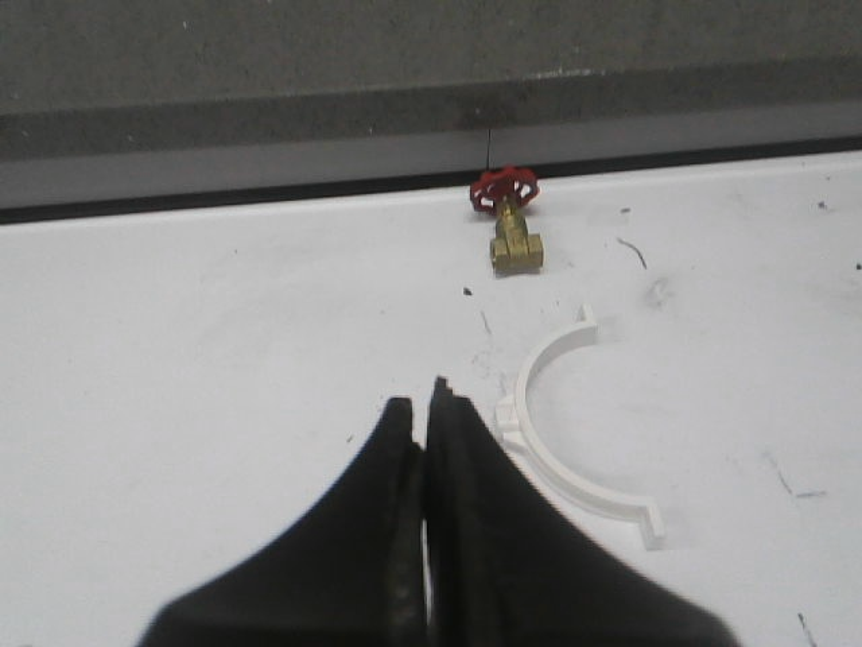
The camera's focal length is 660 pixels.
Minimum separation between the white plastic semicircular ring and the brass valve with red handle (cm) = 4.9
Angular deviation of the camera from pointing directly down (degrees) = 38
